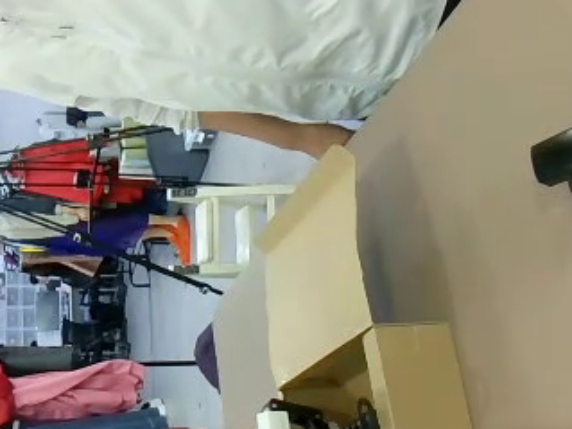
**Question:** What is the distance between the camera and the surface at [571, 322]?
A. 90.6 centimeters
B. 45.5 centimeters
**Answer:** B

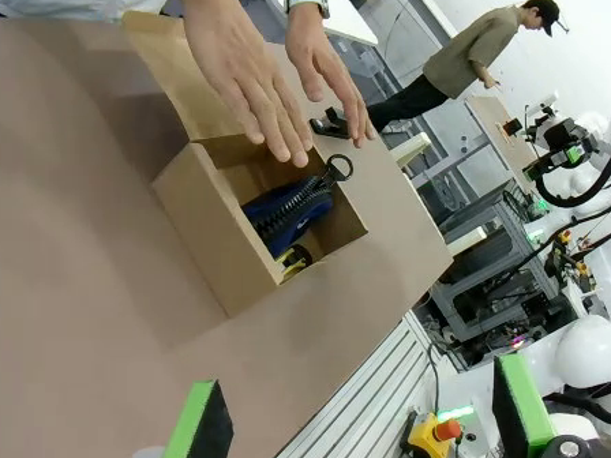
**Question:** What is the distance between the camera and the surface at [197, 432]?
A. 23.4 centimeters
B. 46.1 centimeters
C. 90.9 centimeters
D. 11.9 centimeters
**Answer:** D

